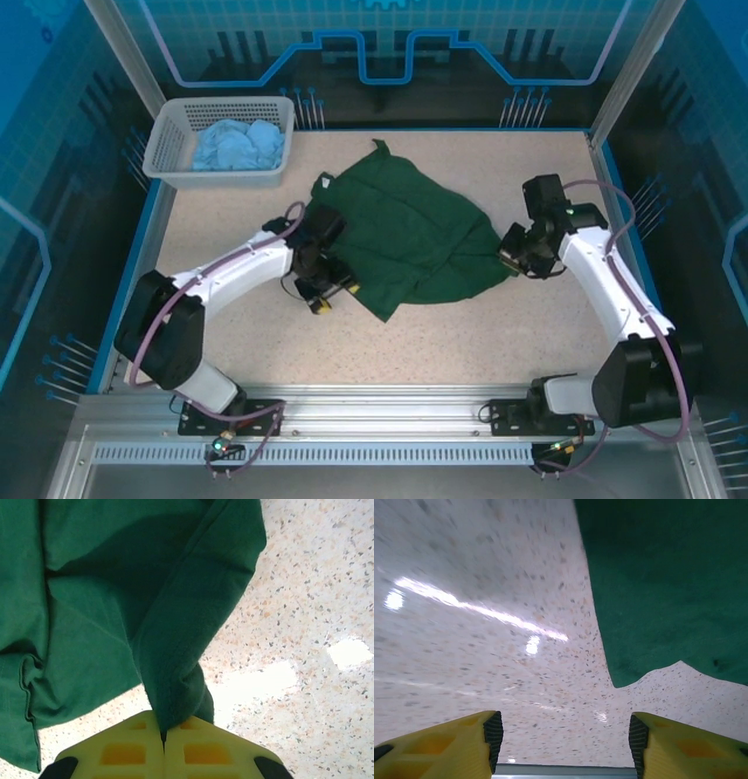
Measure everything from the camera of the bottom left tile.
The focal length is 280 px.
Q1. Tell me the horizontal and vertical moves to align the end effector with the green cloth at column 177, row 683.
A1. right by 0.2 inches; up by 0.6 inches

Q2. Estimate how far from the lens the green cloth at column 177, row 683 is.
[A] 6.1 inches
[B] 3.5 inches
A2. [B]

